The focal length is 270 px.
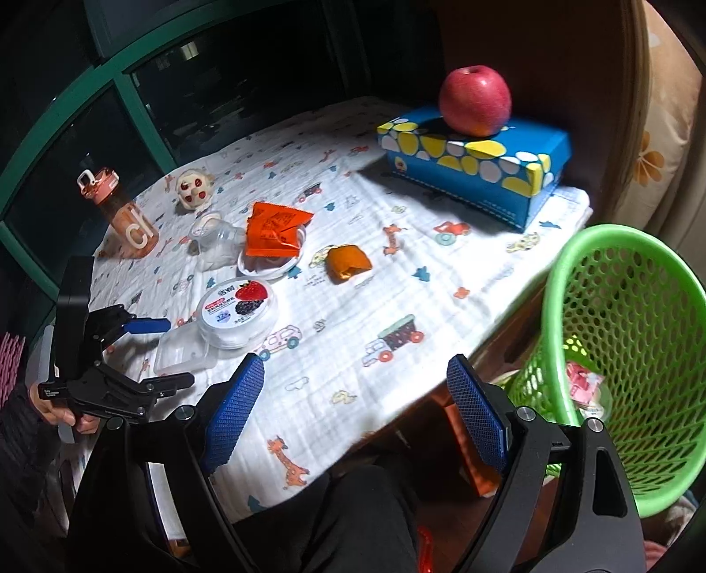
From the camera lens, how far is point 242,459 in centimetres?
18.2

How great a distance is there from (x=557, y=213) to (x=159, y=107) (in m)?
0.86

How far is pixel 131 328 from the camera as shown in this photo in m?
0.22

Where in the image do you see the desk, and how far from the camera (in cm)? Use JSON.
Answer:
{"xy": [353, 316], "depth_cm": 24.8}

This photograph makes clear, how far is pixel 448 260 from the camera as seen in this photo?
258mm

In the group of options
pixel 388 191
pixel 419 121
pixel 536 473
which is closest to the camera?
pixel 536 473

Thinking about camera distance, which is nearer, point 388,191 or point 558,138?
point 558,138

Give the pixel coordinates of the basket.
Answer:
[627, 353]

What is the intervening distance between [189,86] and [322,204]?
55.6 centimetres

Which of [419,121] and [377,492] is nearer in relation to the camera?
[377,492]

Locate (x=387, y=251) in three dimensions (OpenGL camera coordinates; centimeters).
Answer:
(3.4, 3.5, -28.9)

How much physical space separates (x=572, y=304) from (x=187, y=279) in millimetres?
522

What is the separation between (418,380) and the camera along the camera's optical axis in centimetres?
19.3

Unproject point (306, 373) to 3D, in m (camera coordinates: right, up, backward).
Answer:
(-0.041, -0.076, -0.222)

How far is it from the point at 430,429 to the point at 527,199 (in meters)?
0.42

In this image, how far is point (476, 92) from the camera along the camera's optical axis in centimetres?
19.9

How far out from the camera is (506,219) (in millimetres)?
263

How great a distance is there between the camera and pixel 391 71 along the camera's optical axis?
1.920ft

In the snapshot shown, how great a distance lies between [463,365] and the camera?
4.01 inches
